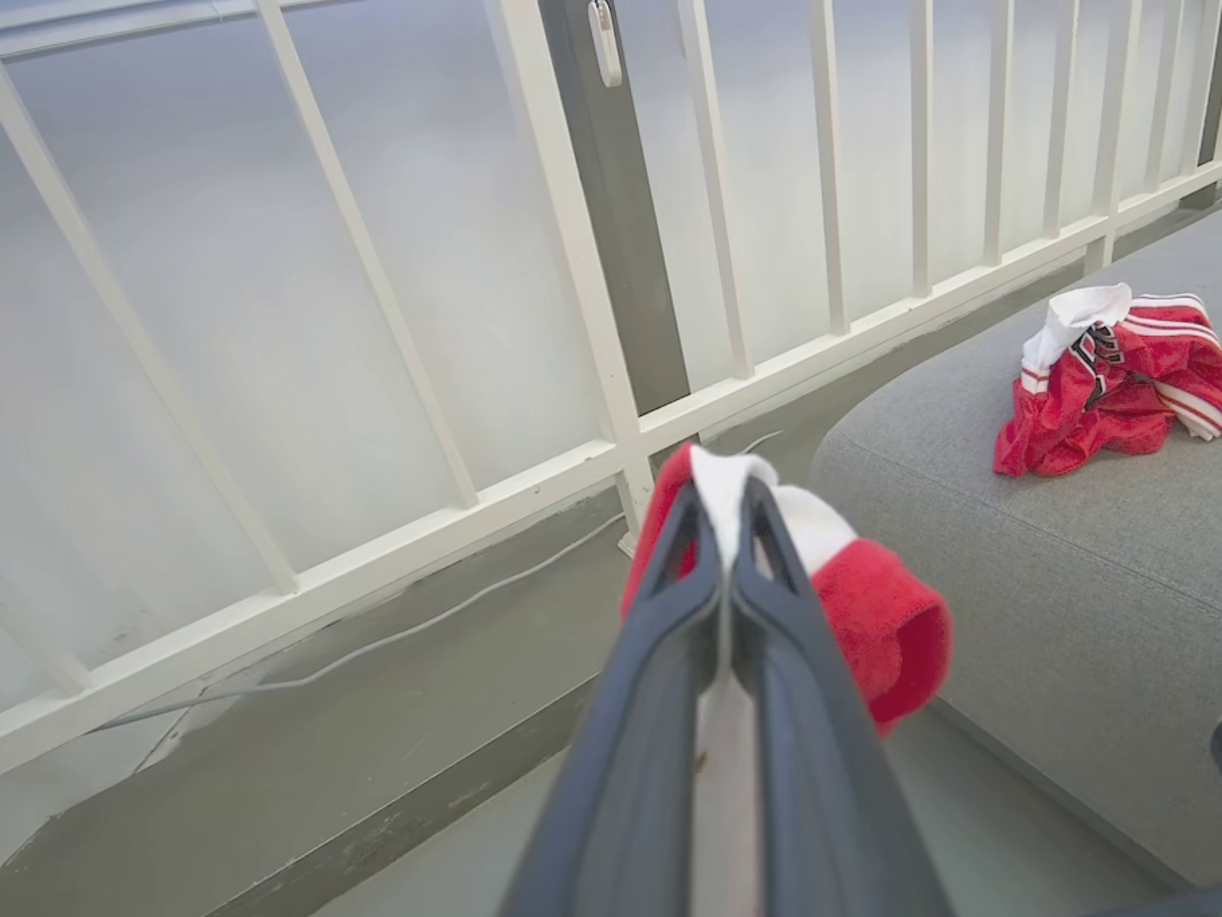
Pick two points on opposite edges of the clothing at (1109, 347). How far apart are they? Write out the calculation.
Physical size ≈ 12.9 cm
Edge pixels: (1097, 288), (1133, 453)
Apparent size = √((1133 − 1097)² + (453 − 288)²) = 169 px
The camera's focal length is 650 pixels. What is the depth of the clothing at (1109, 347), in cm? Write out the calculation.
Depth = focal length × physical size ÷ apparent size = 650 × 12.9 ÷ 169 = 49.6 cm
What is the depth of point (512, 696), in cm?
73.6
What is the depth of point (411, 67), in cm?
76.5
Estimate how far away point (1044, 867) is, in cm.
56.4
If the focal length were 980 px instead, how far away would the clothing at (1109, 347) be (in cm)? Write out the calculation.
Depth = focal length × physical size ÷ apparent size = 980 × 12.9 ÷ 169 = 74.8 cm
